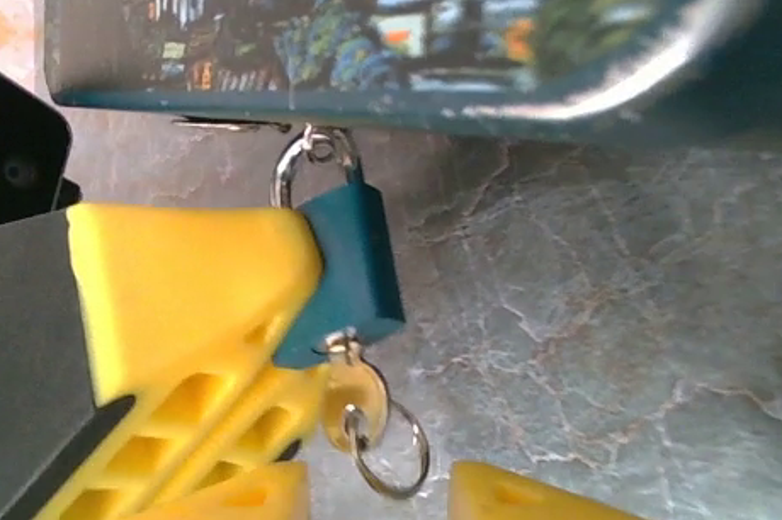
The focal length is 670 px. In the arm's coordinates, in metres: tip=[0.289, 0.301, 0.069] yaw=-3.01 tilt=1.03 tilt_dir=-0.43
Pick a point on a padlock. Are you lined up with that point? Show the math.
Padlock: at (356, 299)
Spot straight below the gripper: (608, 434)
Gap right in the picture: about -0.008 m
Gap up in the picture: about 0.027 m
Picture right, in the arm's axes = (cos(yaw), sin(yaw)) = (cos(-3.01), sin(-3.01)) = (-0.991, -0.131)
Picture up, in the arm's axes = (-sin(yaw), cos(yaw)) = (0.131, -0.991)
Move = gap right * picture right + gap up * picture up = -0.008 * (-0.991, -0.131) + 0.027 * (0.131, -0.991) = (0.011, -0.026) m
Target = tip + move = (0.289, 0.301) + (0.011, -0.026) = (0.300, 0.275) m
Length of the move = sqrt(0.011^2 + (-0.026)^2) = 0.028 m
Lined up (within 0.02 m)? 0.028 >= 0.02, so no
